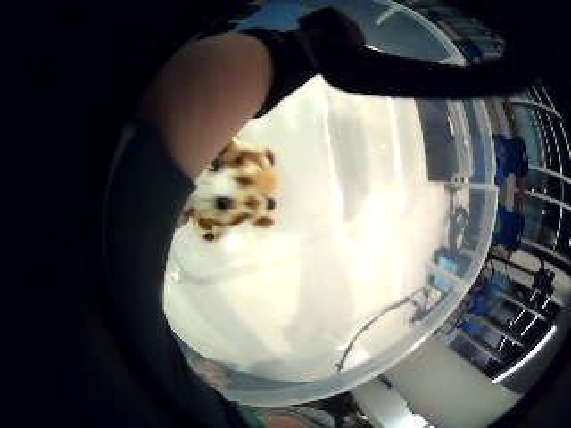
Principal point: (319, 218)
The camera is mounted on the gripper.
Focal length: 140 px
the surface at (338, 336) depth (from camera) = 0.248 m.
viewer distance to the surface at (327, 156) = 0.213 m.
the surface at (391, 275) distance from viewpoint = 0.240 m.
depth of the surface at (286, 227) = 0.219 m.
